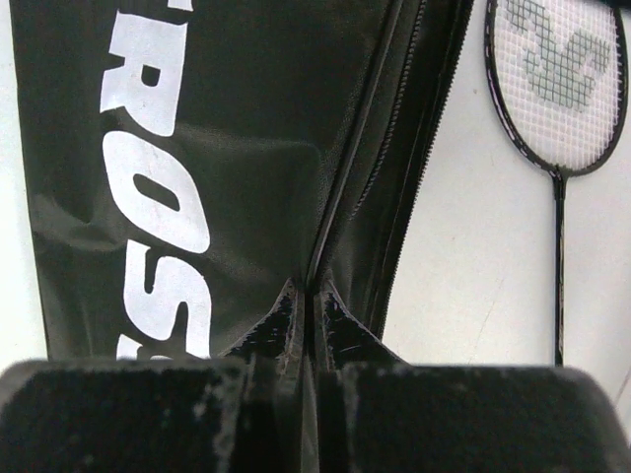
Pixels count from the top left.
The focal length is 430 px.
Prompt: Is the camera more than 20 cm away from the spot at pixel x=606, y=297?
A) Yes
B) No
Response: A)

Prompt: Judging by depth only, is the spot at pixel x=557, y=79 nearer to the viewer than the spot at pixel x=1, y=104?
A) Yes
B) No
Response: B)

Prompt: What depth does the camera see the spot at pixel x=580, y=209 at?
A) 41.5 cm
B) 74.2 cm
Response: A)

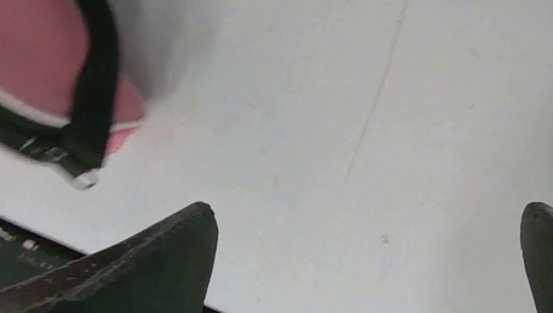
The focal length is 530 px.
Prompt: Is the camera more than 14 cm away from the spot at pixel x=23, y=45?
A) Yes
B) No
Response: A)

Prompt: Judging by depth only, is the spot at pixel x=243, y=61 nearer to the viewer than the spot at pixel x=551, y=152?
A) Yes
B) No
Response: B)

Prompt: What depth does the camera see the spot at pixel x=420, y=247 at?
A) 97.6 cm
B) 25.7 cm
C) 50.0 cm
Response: B)

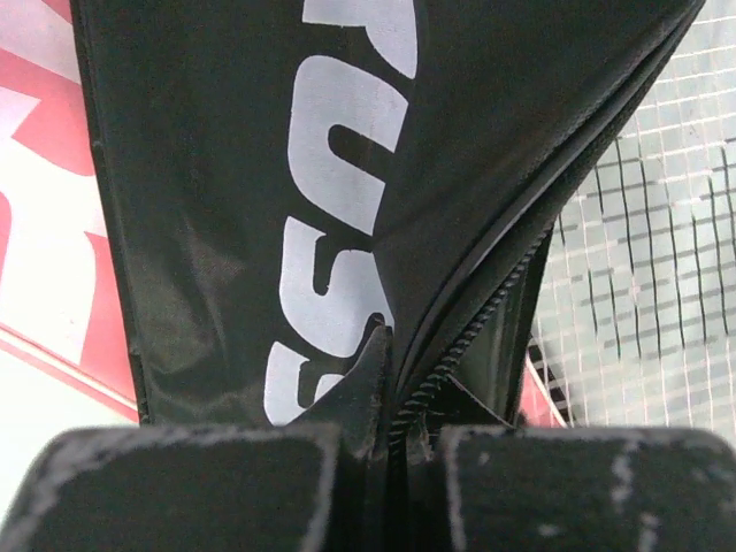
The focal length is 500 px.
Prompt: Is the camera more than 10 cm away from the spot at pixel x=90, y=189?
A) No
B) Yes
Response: B)

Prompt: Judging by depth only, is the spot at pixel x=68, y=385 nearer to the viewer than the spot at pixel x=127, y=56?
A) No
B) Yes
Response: A)

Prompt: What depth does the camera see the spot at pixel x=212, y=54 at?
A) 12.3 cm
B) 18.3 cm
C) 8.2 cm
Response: B)

